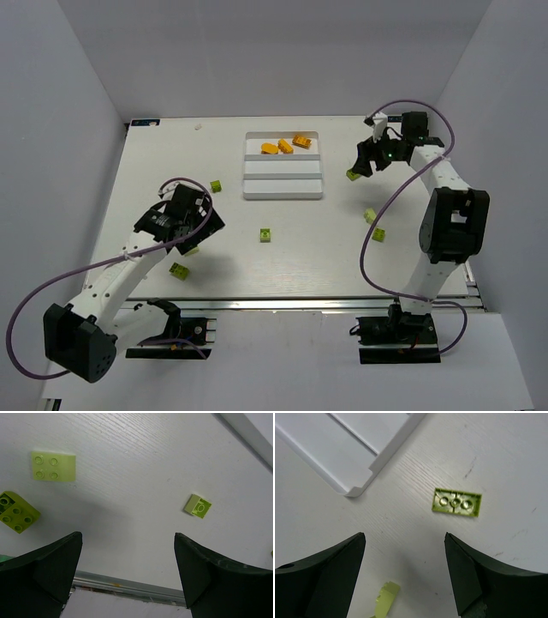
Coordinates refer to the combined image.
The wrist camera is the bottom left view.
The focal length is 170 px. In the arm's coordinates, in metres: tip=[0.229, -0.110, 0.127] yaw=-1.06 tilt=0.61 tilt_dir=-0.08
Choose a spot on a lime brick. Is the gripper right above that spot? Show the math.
Lime brick: pixel (17, 512)
Where the gripper would land: (102, 500)
Error right in the image ≈ -0.107 m
Error up in the image ≈ 0.001 m
Image right, in the arm's axes = (cos(yaw), sin(yaw)) = (cos(-1.06), sin(-1.06)) = (0.489, -0.872)
Image up, in the arm's axes = (-sin(yaw), cos(yaw)) = (0.872, 0.489)
Move = error right × image right + error up × image up = -0.107 × (0.489, -0.872) + 0.001 × (0.872, 0.489) = (-0.051, 0.094) m
Target = tip + move = (0.229, -0.110) + (-0.051, 0.094) = (0.178, -0.016) m
Distance to move = √((-0.051)² + 0.094²) = 0.107 m
Lined up (within 0.02 m)? 0.107 ≥ 0.02, so no
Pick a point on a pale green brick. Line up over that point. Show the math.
Pale green brick: pixel (53, 466)
Where the gripper would land: (102, 500)
Error right in the image ≈ -0.057 m
Error up in the image ≈ 0.054 m
Image right, in the arm's axes = (cos(yaw), sin(yaw)) = (cos(-1.06), sin(-1.06)) = (0.489, -0.872)
Image up, in the arm's axes = (-sin(yaw), cos(yaw)) = (0.872, 0.489)
Move = error right × image right + error up × image up = -0.057 × (0.489, -0.872) + 0.054 × (0.872, 0.489) = (0.019, 0.076) m
Target = tip + move = (0.229, -0.110) + (0.019, 0.076) = (0.248, -0.034) m
Distance to move = √(0.019² + 0.076²) = 0.078 m
Lined up to begin with (within 0.02 m)? 0.078 ≥ 0.02, so no
